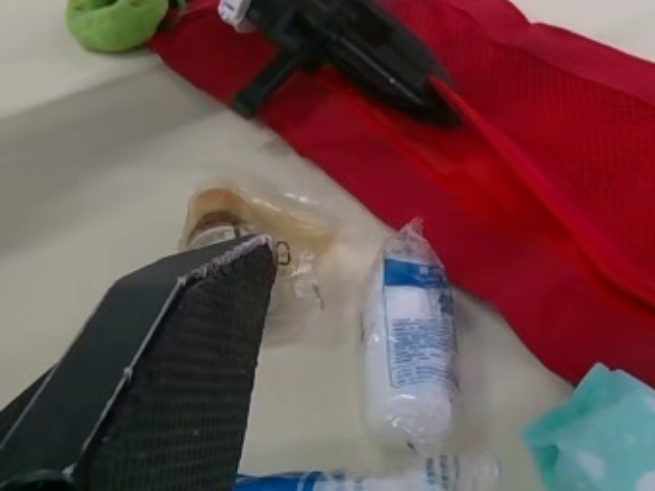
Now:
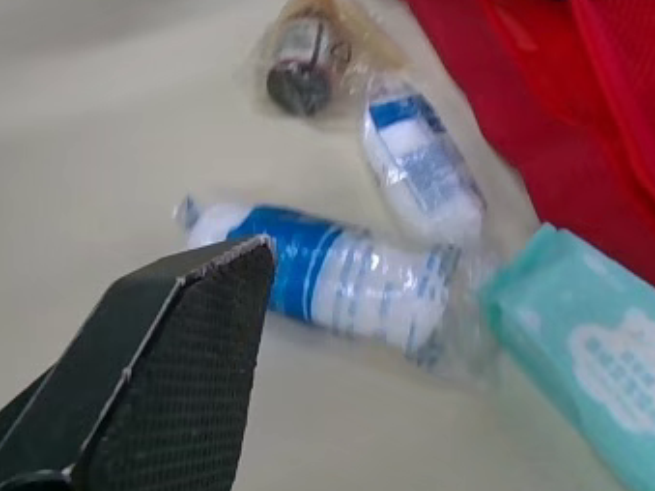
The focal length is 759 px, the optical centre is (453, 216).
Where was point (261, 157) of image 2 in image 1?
hidden
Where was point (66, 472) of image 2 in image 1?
on the gripper
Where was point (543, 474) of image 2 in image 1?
out of view
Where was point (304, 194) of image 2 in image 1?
hidden
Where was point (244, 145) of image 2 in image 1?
hidden
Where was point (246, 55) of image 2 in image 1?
hidden
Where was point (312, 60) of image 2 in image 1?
hidden
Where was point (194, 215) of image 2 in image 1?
hidden
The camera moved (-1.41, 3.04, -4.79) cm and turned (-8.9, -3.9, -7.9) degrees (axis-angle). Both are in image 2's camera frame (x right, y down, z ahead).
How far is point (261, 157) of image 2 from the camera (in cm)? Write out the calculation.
In image 1: hidden, so can't triangulate
Depth by eye ~ 29.2 cm
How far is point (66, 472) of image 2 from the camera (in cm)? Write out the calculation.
In image 1: it moves with the camera, so can't triangulate
Depth by eye ~ 5.6 cm
